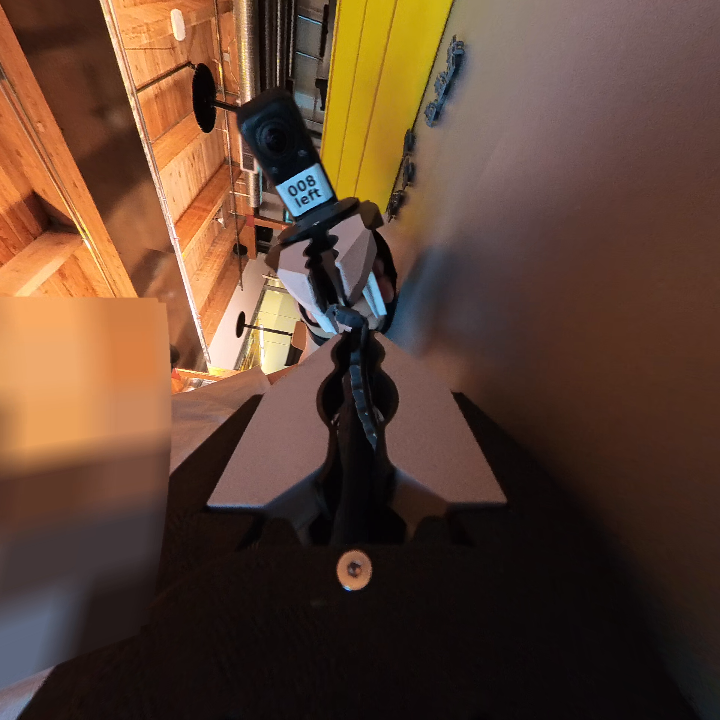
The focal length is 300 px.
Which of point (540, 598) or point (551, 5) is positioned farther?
point (551, 5)

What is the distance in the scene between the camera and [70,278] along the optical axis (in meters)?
3.196

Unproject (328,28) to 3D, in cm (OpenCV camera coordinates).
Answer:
(-51.9, -542.4, 494.5)

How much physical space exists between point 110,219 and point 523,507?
13.521 ft

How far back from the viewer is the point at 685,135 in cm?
6.2

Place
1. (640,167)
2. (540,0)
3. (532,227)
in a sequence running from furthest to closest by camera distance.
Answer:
1. (540,0)
2. (532,227)
3. (640,167)

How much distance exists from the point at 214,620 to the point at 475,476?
2.19 inches

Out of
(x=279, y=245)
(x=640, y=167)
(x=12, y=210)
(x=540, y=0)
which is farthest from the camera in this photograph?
(x=12, y=210)

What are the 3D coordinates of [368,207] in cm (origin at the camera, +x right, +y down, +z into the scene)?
(0.6, -11.1, 22.1)

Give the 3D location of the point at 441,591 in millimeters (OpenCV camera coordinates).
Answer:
(13, 36, 48)

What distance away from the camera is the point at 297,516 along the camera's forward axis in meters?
0.070

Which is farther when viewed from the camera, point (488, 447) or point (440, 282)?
point (440, 282)

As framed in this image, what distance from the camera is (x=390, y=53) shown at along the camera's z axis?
300 mm

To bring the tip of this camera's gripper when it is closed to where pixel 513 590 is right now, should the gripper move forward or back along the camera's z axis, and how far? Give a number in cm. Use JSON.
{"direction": "back", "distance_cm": 10.5}

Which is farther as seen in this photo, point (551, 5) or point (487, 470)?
point (551, 5)

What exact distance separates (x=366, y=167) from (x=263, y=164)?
20.5 cm

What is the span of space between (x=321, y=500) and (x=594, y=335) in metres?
0.078

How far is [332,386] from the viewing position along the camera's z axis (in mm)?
102

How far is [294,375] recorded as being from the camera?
104 mm

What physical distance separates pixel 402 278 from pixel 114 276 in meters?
4.238

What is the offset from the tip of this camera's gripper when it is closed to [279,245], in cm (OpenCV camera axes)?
(-6.2, -7.7, 8.7)

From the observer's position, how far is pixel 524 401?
9.4 cm

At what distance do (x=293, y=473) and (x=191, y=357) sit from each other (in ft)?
18.231

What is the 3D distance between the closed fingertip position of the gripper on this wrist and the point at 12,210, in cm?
399.7

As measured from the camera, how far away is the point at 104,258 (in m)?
3.183

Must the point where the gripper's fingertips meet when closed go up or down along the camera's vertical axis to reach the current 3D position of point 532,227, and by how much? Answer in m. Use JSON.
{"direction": "up", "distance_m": 0.033}

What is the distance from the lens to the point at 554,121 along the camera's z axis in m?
0.104
